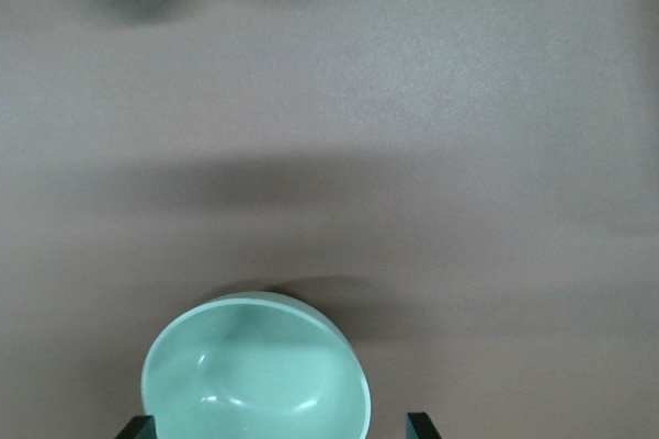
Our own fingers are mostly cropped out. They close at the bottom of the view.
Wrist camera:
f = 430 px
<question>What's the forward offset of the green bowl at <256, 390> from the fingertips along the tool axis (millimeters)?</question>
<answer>129 millimeters.</answer>
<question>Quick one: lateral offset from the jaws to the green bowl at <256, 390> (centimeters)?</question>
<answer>Left by 2.6 centimeters.</answer>
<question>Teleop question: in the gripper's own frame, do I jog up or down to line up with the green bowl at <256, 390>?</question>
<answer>Down.</answer>
